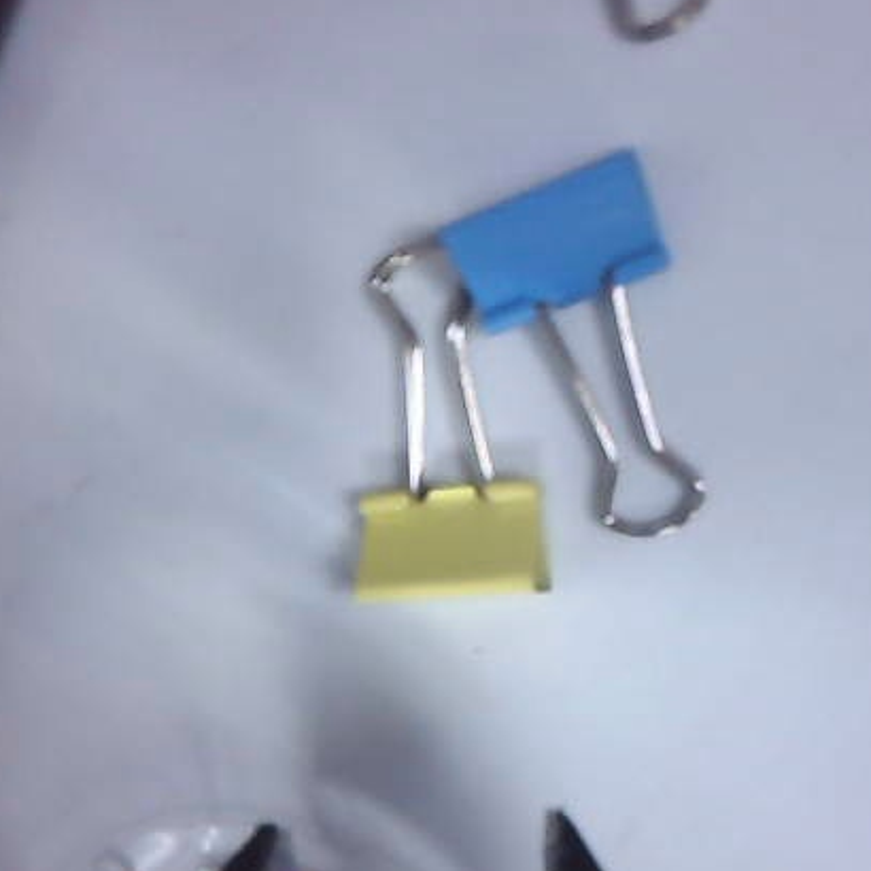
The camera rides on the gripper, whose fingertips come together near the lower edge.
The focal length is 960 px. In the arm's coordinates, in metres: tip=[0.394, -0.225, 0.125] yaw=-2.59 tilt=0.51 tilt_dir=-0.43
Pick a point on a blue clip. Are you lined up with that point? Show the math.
Blue clip: pixel (572, 236)
Where the gripper would land: (541, 704)
Gap right in the picture ≈ 0.006 m
Gap up in the picture ≈ 0.065 m
Picture right, in the arm's axes = (cos(yaw), sin(yaw)) = (cos(-2.59), sin(-2.59)) = (-0.852, -0.524)
Picture up, in the arm's axes = (-sin(yaw), cos(yaw)) = (0.524, -0.852)
Move = gap right × picture right + gap up × picture up = 0.006 × (-0.852, -0.524) + 0.065 × (0.524, -0.852) = (0.029, -0.059) m
Goal = tip + move = (0.394, -0.225) + (0.029, -0.059) = (0.423, -0.284) m
Distance to move = √(0.029² + (-0.059)²) = 0.066 m
Lined up (within 0.02 m)? 0.066 ≥ 0.02, so no
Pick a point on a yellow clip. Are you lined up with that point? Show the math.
Yellow clip: pixel (455, 542)
Where the gripper would land: (541, 704)
Gap right in the picture ≈ -0.010 m
Gap up in the picture ≈ 0.024 m
Picture right, in the arm's axes = (cos(yaw), sin(yaw)) = (cos(-2.59), sin(-2.59)) = (-0.852, -0.524)
Picture up, in the arm's axes = (-sin(yaw), cos(yaw)) = (0.524, -0.852)
Move = gap right × picture right + gap up × picture up = -0.010 × (-0.852, -0.524) + 0.024 × (0.524, -0.852) = (0.021, -0.015) m
Goal = tip + move = (0.394, -0.225) + (0.021, -0.015) = (0.415, -0.240) m
Distance to move = √(0.021² + (-0.015)²) = 0.026 m
Lined up (within 0.02 m)? 0.026 ≥ 0.02, so no
